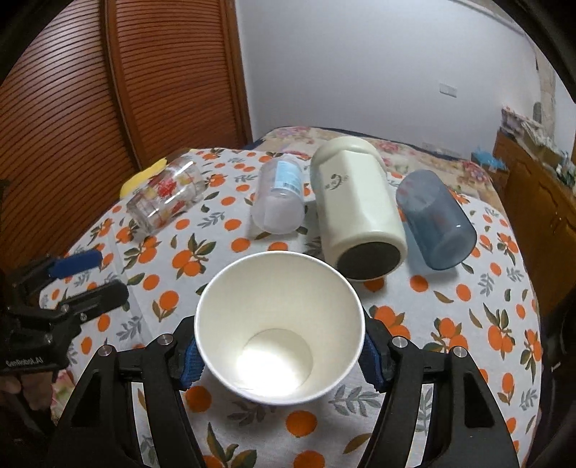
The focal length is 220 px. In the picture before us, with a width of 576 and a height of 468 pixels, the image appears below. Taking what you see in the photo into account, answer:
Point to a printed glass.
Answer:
[166, 196]

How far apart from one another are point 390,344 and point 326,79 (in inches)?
83.81

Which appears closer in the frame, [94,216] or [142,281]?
[142,281]

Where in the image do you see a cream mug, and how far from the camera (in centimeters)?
[355,208], 15.8 centimeters

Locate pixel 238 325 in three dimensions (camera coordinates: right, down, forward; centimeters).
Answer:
(-2.4, 4.9, 11.7)

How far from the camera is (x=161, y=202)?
0.25 metres

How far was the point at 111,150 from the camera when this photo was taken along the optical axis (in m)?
0.59

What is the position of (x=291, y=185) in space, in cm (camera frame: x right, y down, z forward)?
(1.0, -5.4, 22.1)

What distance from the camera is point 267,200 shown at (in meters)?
0.22

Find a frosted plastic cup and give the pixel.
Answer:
(279, 205)

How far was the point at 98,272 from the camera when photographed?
216 millimetres

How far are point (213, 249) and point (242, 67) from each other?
216.3 centimetres

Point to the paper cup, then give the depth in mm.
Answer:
(279, 331), 136 mm

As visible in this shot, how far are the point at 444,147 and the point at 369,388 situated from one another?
2.22m

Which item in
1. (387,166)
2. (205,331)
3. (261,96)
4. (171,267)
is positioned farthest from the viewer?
(261,96)

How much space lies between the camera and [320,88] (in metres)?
1.66

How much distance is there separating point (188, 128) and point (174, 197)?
2.701 feet

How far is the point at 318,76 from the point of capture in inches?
62.27

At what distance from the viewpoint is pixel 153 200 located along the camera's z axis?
239 mm

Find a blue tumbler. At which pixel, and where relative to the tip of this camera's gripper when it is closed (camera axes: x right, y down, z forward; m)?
[434, 219], offset (0.142, -0.055, 0.043)

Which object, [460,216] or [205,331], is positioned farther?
[460,216]

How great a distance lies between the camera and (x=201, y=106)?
35.39 inches
